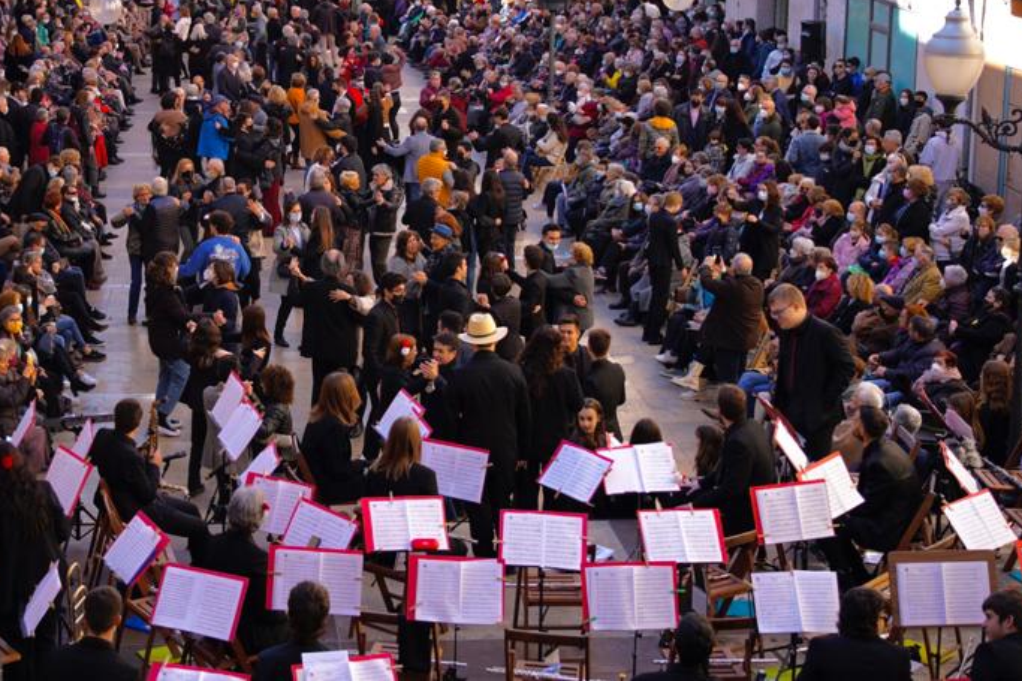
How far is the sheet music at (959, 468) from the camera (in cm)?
1125.8
